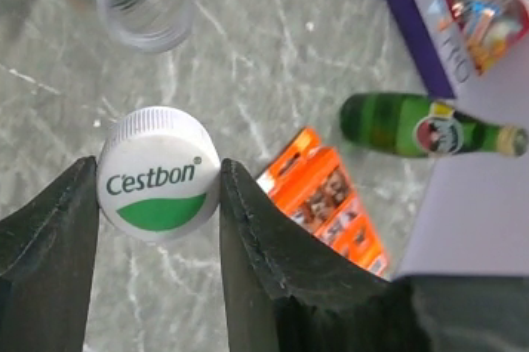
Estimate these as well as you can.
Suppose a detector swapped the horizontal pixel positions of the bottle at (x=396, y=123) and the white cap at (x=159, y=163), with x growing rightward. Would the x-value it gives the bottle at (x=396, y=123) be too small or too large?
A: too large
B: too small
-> B
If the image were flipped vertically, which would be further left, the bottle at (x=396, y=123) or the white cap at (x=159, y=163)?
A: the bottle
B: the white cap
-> B
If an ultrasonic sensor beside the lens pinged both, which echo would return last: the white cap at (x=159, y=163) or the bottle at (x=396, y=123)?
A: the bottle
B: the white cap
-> A
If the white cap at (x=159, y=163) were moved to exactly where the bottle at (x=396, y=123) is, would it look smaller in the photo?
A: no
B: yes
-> B
